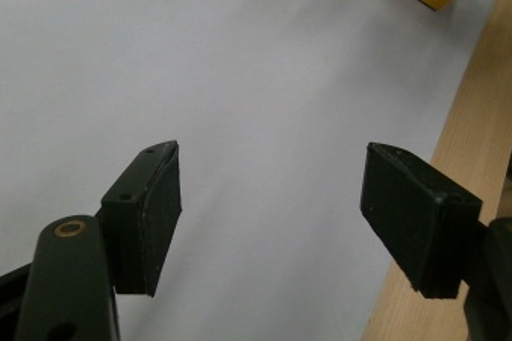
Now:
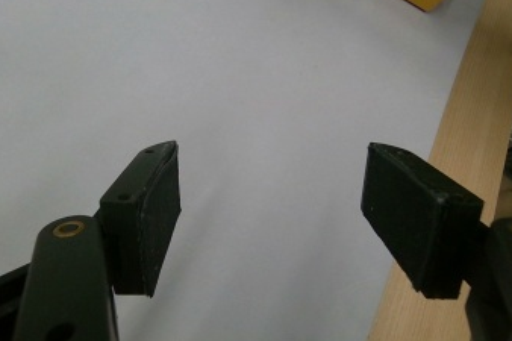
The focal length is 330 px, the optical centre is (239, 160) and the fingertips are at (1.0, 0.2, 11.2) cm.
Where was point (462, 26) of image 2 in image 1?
[471, 26]
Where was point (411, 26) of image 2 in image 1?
[421, 24]
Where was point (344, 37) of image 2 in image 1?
[354, 33]
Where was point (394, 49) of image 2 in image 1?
[403, 46]
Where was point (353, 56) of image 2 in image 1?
[362, 52]
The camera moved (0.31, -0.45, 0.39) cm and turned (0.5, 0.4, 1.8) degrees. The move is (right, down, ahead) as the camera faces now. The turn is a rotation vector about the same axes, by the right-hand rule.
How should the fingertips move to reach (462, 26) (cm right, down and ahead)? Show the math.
Same point in image 1: (471, 26)
Lens distortion: small
Without the rotation = (471, 26) rotated by (-0.5, -0.4, -1.8) degrees = (463, 23)
Shift in y = 23 - 26 = -3 px, too small to triangulate
Depth: about 27.4 cm
Right of the camera: about 18.8 cm
Down from the camera: about -11.3 cm
Offset = (right, down, depth) - fingertips = (18.8, -11.3, 27.4) - (1.0, 0.2, 11.2) = (17.8, -11.5, 16.2) cm
Between the fingers? no
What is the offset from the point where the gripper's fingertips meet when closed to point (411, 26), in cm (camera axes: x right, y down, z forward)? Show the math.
Same point in image 1: (421, 24)
Lens distortion: small
Without the rotation = (421, 24) rotated by (-0.5, -0.4, -1.8) degrees = (413, 22)
Shift in y = 22 - 26 = -4 px, too small to triangulate
Depth: about 25.8 cm
Right of the camera: about 13.6 cm
Down from the camera: about -10.6 cm
Offset = (right, down, depth) - fingertips = (13.6, -10.6, 25.8) - (1.0, 0.2, 11.2) = (12.6, -10.8, 14.6) cm
Between the fingers? no
